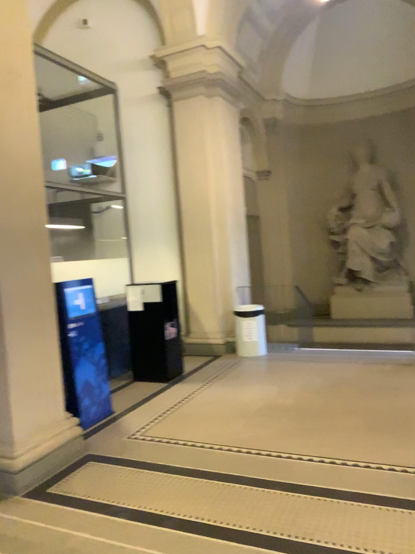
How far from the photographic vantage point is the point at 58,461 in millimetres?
3561

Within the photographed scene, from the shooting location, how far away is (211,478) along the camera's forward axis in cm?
317

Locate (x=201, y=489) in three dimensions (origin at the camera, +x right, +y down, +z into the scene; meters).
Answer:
(-0.04, 1.43, 3.03)

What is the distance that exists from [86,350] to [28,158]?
1.88 metres

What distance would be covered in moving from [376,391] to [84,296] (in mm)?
3091

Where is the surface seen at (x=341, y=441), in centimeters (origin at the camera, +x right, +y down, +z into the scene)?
(106, 134, 362)

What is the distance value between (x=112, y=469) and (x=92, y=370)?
1271mm

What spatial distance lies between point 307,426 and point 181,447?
1.10 metres

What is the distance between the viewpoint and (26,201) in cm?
354

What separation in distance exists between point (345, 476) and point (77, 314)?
2661 millimetres

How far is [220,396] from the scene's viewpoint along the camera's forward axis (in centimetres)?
492

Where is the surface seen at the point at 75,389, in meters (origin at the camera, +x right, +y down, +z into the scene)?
(-1.25, 1.13, 4.40)

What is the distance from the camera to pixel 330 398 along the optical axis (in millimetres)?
4625

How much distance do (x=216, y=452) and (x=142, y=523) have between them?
3.24 ft

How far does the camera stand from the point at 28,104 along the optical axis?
348cm

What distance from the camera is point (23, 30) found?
11.5 feet

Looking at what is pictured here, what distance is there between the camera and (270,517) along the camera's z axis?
2662 millimetres

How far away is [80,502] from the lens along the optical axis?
297 cm
